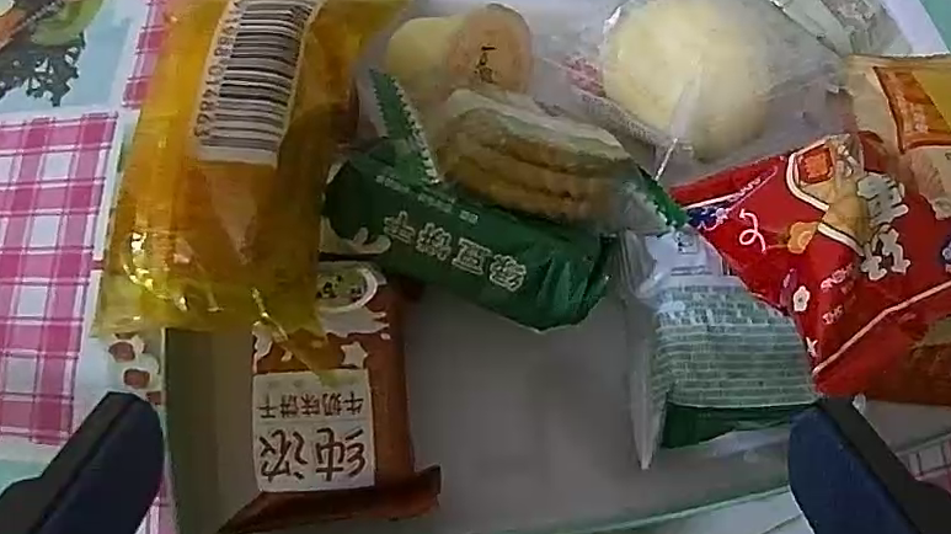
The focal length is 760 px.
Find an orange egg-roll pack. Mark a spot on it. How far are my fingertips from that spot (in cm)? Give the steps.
Where the fingertips would meet: pixel (474, 385), depth ≈ 12.9 cm
Orange egg-roll pack: pixel (246, 117), depth ≈ 16.4 cm
Ahead = object depth - fingertip depth = 16.4 - 12.9 = 3.5 cm
Right of the fingertips ≈ -5.1 cm
Down from the fingertips ≈ -5.0 cm
Distance = √(ahead² + right² + down²) = √(3.5² + (-5.1)² + (-5.0)²) = 8.0 cm
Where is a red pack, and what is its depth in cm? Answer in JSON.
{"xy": [821, 229], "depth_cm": 16.1}
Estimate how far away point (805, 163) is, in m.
0.187
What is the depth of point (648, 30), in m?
0.229
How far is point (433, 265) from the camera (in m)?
0.192
